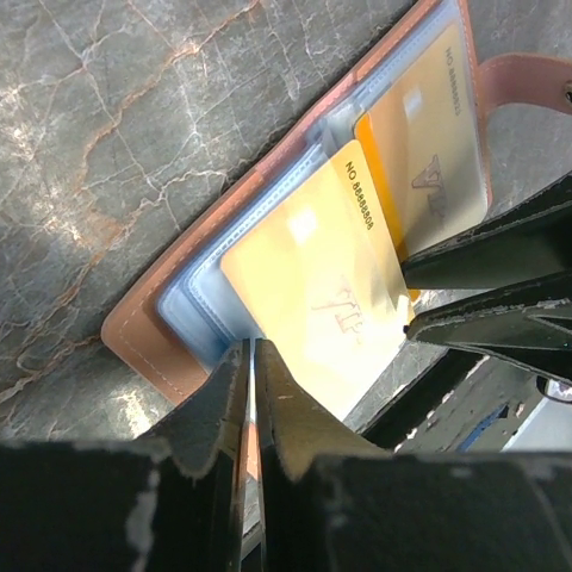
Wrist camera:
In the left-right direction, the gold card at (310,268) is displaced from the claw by 2 cm right.
